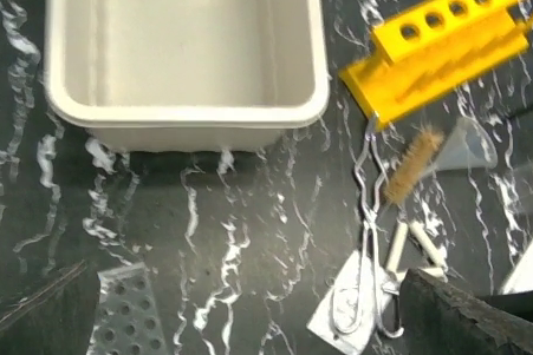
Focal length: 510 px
<question>Suppose a half-photo thumbnail must include the white triangle seen at column 416, row 247. Which half, left or right, should it show?
1: left
2: right</question>
<answer>2</answer>
<question>After rotating the image 180 degrees, would the tan stick seen at column 414, row 164 be shown lower than the white triangle seen at column 416, row 247?
1: no
2: yes</question>
<answer>2</answer>
<question>If you pan a magnifier downward starting at the photo's top edge, which of the white triangle seen at column 416, row 247 or the tan stick seen at column 414, row 164 does it pass over first?
1: the tan stick
2: the white triangle</question>
<answer>1</answer>
